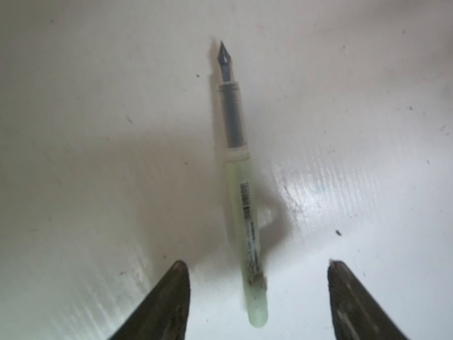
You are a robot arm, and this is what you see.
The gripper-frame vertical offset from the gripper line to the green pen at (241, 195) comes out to 0.7 in up.
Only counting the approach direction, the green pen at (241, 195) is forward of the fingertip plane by 1.1 in.
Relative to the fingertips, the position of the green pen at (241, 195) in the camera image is higher.
